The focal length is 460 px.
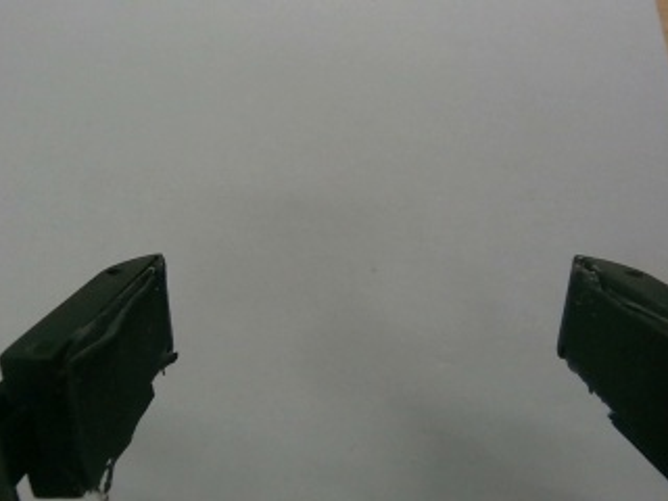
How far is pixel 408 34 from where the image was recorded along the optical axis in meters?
0.248

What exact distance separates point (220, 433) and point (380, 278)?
0.071 metres

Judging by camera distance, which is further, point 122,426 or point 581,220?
point 581,220

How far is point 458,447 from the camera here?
0.421 feet

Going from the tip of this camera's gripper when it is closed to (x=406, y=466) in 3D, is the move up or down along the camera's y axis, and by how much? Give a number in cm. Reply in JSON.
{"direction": "down", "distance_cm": 5.3}

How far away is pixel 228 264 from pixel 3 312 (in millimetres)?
76

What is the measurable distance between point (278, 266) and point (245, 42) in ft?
0.469

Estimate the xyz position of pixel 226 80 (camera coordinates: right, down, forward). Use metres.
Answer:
(-0.053, -0.084, 0.222)

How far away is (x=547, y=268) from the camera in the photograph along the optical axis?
0.536ft

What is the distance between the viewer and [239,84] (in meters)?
0.220

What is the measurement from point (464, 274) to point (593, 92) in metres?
0.132

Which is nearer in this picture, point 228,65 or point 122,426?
point 122,426

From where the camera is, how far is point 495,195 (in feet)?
0.599

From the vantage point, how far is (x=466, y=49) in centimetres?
24.1

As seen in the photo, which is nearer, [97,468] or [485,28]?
[97,468]

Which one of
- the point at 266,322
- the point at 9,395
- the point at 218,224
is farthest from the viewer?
the point at 218,224

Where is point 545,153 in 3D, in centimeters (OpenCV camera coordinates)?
(9.1, -4.2, 19.7)

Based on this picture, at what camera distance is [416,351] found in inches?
5.68

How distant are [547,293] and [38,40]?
0.921ft

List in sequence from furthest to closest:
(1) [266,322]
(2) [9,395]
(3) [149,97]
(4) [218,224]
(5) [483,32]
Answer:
(5) [483,32], (3) [149,97], (4) [218,224], (1) [266,322], (2) [9,395]

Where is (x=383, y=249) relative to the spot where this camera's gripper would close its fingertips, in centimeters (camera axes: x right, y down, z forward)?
(1.1, -0.7, 5.4)

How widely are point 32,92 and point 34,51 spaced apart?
3.9 centimetres

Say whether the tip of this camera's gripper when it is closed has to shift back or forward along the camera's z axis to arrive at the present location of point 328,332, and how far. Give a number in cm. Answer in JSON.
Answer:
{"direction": "forward", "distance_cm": 3.5}

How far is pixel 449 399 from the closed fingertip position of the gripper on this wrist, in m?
0.053

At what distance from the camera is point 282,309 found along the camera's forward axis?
152mm

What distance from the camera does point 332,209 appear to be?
176 millimetres

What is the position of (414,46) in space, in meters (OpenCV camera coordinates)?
(0.043, -0.108, 0.241)
